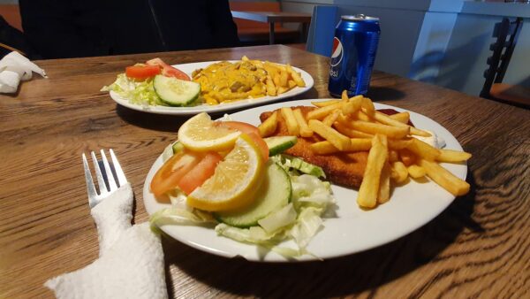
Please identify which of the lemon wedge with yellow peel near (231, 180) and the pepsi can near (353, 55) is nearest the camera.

Looks like the lemon wedge with yellow peel.

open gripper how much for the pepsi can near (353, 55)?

6 cm, roughly.

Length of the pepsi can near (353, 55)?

Probably 13 cm.

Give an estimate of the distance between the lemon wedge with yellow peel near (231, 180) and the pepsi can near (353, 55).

It's about 34 cm.

